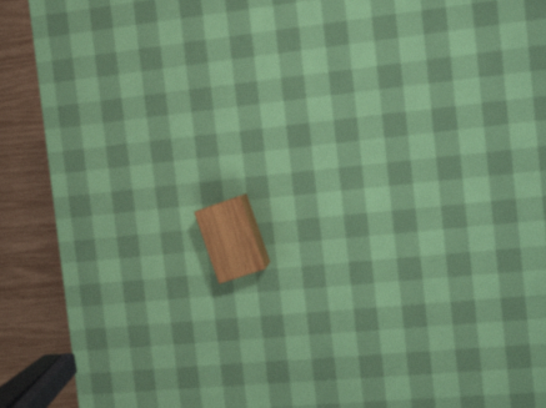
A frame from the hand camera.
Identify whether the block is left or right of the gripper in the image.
left
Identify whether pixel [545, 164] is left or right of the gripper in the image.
right
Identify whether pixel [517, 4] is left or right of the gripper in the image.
right
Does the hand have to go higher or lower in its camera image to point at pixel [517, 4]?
Move up in the image.
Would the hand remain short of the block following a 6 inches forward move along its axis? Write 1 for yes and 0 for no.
1
